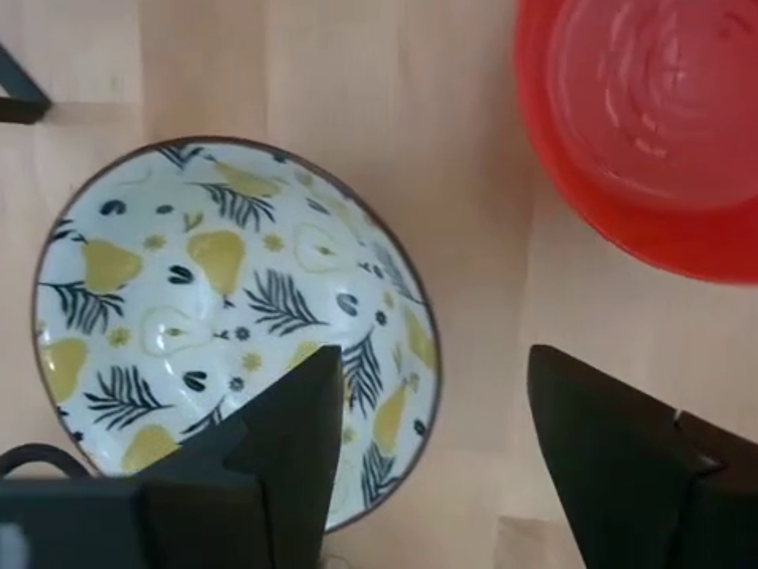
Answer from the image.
fingertip-to-patterned mini bowl seen at (223, 264) lateral offset	6.5 cm left.
gripper-frame up/down to the red bowl seen at (706, 102)	5.3 cm up.
hand lateral shift for the red bowl seen at (706, 102)	8.9 cm right.
the red bowl seen at (706, 102) distance along gripper axis	7.1 cm.
the patterned mini bowl seen at (223, 264) distance from lens	17.9 cm.
